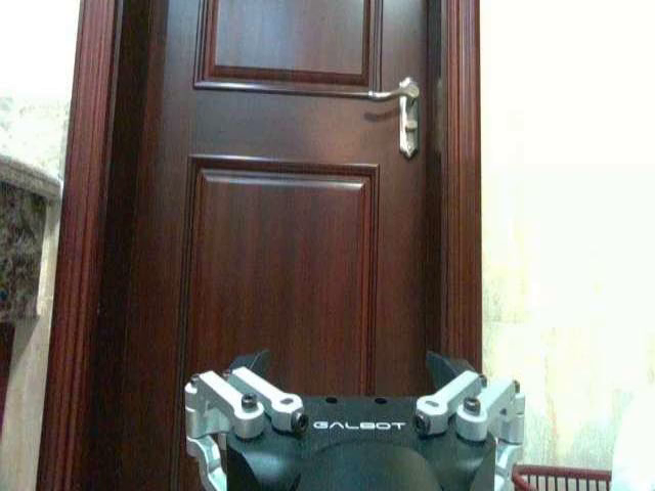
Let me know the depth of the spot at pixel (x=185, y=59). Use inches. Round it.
Roughly 32 in from the viewpoint.
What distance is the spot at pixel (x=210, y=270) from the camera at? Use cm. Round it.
Roughly 76 cm.
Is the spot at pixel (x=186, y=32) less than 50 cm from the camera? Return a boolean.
False
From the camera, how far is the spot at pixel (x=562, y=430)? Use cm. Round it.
65 cm.
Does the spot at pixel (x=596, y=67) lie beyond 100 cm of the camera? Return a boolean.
False
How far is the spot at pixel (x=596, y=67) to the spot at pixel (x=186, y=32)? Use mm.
Close to 938 mm.
